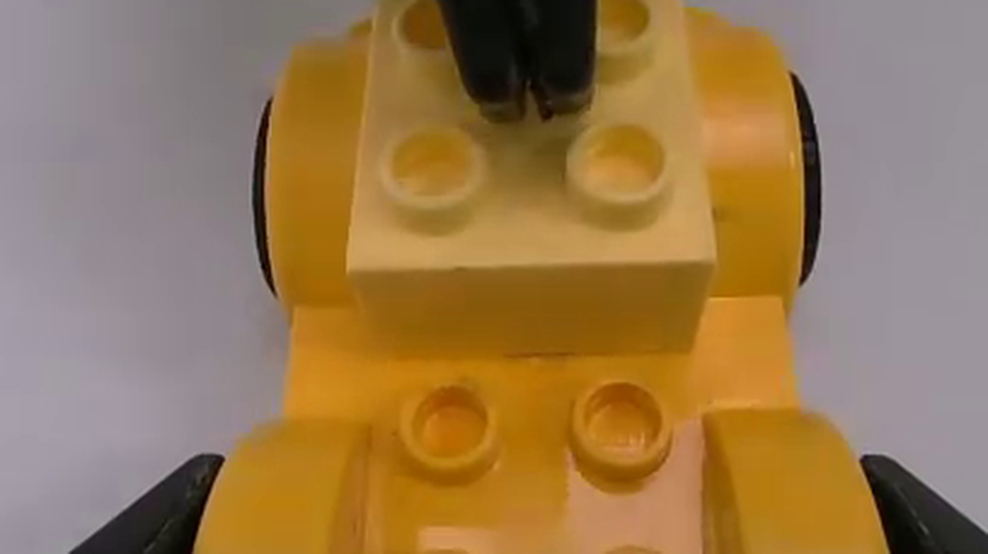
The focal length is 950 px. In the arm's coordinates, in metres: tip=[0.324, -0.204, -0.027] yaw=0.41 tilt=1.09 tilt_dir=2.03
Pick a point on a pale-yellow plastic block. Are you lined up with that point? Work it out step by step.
Pale-yellow plastic block: at (529, 303)
Going straight down, the gripper lands at: (529, 513)
Gap right in the picture ≈ 0.002 m
Gap up in the picture ≈ 0.014 m
Picture right, in the arm's axes = (cos(yaw), sin(yaw)) = (cos(0.41), sin(0.41)) = (0.917, 0.399)
Picture up, in the arm's axes = (-sin(yaw), cos(yaw)) = (-0.399, 0.917)
Move = gap right · picture right + gap up · picture up = 0.002 · (0.917, 0.399) + 0.014 · (-0.399, 0.917) = (-0.004, 0.014) m
New position = tip + move = (0.324, -0.204) + (-0.004, 0.014) = (0.320, -0.190) m
Length of the move = √((-0.004)² + 0.014²) = 0.015 m
Lined up (within 0.02 m)? 0.015 < 0.02, so yes
